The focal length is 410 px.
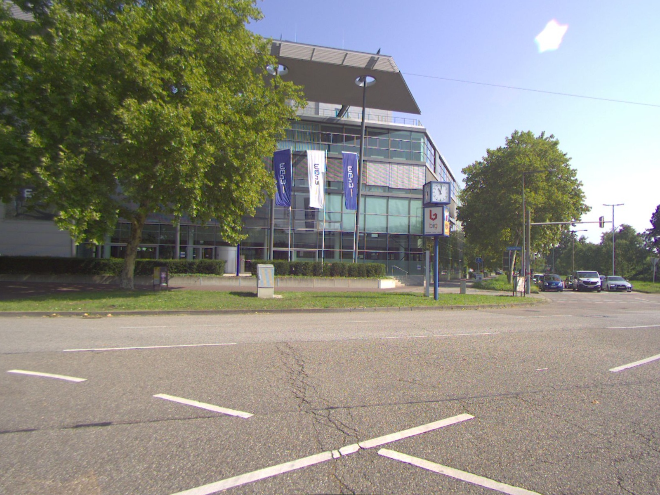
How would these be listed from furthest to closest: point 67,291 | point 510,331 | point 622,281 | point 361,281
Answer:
1. point 622,281
2. point 361,281
3. point 67,291
4. point 510,331

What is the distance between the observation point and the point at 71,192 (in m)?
15.2

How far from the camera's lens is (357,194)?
122 ft

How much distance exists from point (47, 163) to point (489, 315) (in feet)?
53.6

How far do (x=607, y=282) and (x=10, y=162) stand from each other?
147 ft

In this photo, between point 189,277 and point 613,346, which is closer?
point 613,346

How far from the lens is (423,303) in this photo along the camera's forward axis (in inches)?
628

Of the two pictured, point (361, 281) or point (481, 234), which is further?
point (481, 234)

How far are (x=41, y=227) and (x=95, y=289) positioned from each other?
23.3m

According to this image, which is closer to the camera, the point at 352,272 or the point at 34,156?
the point at 34,156

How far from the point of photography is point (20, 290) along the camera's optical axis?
1878 centimetres

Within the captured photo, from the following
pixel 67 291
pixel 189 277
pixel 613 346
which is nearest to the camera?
pixel 613 346

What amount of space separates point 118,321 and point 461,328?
8.92 meters

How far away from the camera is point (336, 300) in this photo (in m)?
16.0

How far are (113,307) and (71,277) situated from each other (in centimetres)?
1585

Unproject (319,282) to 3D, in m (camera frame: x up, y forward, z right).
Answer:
(-2.43, 29.48, -0.72)

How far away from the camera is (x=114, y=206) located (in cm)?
1643

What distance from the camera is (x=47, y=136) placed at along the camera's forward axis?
52.0 feet

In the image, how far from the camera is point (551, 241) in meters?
66.1

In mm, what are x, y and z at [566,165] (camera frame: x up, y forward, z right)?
(7913, 40108, 23809)

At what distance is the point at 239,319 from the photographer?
11.5 metres

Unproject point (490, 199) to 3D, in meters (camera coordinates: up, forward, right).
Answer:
(4.99, 43.11, 17.23)

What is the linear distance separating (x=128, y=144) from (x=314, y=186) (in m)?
17.9
